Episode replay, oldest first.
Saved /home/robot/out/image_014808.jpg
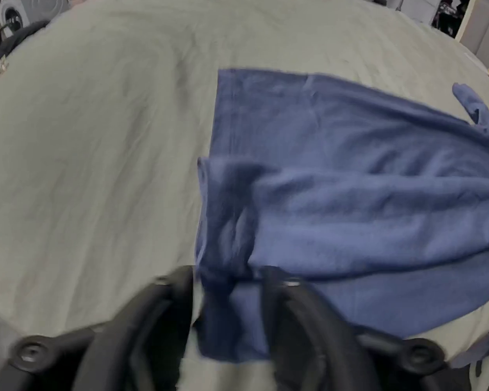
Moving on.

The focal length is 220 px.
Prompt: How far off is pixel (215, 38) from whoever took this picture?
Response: roughly 27.8 centimeters

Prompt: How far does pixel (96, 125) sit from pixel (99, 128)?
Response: roughly 0.9 centimeters

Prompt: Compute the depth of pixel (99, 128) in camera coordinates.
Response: roughly 18.6 centimeters

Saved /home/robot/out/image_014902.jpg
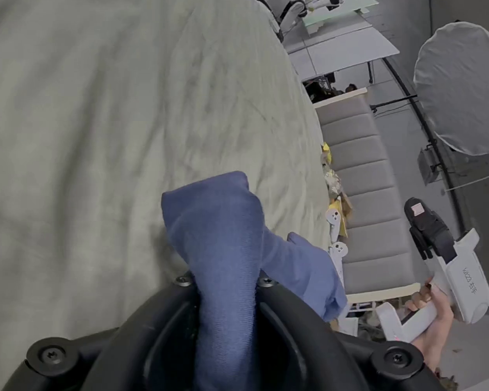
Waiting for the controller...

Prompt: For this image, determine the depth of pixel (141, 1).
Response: roughly 12.5 centimeters

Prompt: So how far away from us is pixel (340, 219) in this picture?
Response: roughly 85.9 centimeters

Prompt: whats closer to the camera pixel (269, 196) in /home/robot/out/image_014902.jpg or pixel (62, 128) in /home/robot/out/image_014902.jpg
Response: pixel (62, 128) in /home/robot/out/image_014902.jpg

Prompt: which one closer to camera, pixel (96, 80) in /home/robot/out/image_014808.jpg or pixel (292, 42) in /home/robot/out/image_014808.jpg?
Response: pixel (96, 80) in /home/robot/out/image_014808.jpg

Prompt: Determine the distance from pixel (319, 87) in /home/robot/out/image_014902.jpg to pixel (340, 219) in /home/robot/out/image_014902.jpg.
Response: roughly 414.9 centimeters

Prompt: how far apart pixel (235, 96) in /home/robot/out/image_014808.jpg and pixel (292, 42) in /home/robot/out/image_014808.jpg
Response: roughly 17.9 centimeters

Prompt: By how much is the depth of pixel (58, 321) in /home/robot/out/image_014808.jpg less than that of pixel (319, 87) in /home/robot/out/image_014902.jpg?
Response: 398.8 centimeters

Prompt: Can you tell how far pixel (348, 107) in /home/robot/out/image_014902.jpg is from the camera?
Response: roughly 120.8 centimeters

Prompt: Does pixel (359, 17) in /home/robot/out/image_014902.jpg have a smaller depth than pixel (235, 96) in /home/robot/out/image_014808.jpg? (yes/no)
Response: no

